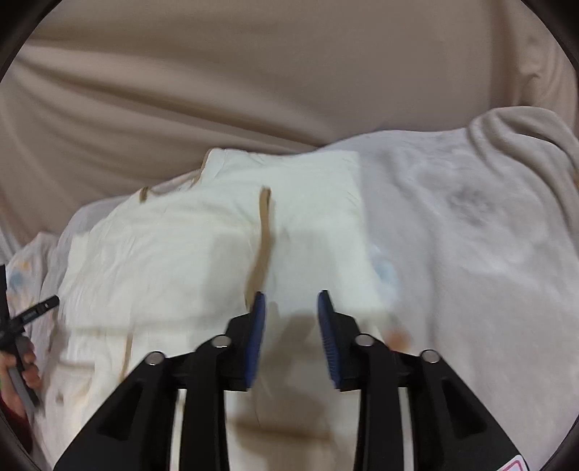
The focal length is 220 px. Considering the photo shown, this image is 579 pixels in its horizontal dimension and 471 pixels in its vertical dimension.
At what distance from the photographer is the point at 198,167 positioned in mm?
348

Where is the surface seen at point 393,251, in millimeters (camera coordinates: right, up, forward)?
(93, -8, 190)

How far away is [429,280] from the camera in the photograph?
0.162 meters

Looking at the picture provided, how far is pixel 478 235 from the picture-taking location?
0.171m

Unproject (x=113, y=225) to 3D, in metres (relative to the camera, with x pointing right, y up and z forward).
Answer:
(-0.240, 0.025, 0.232)

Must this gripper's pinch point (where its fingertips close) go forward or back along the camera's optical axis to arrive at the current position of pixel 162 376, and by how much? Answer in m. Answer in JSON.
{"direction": "back", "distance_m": 0.070}

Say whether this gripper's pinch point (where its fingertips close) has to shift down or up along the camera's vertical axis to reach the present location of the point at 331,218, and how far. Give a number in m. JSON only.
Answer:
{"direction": "up", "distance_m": 0.057}

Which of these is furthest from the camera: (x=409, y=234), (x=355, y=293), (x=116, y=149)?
(x=116, y=149)

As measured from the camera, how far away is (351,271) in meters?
0.154

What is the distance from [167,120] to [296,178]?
23.3 centimetres

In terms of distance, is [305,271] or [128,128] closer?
[305,271]

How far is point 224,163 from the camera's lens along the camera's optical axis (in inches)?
11.19

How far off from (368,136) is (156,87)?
32.3cm

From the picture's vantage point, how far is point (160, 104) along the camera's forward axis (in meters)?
0.239

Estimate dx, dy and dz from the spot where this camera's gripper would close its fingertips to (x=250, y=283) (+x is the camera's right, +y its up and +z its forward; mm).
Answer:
(-30, 8, 29)

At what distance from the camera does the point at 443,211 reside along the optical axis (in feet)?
0.658

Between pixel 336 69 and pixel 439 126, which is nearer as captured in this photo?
pixel 336 69

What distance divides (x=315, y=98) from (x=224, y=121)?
0.136m

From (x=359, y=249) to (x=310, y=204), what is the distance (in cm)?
6.1

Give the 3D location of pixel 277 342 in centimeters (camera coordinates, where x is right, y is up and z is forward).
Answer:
(-0.9, -6.7, 14.0)

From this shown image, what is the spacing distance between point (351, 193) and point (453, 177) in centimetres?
16.1

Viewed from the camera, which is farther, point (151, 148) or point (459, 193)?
point (151, 148)

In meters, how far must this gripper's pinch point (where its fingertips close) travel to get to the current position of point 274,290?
0.033

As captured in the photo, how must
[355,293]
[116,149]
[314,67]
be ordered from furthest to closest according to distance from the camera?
[116,149] > [314,67] > [355,293]

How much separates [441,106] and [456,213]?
0.673 ft

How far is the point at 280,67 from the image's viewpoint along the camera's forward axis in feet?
0.729

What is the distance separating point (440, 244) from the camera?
177mm
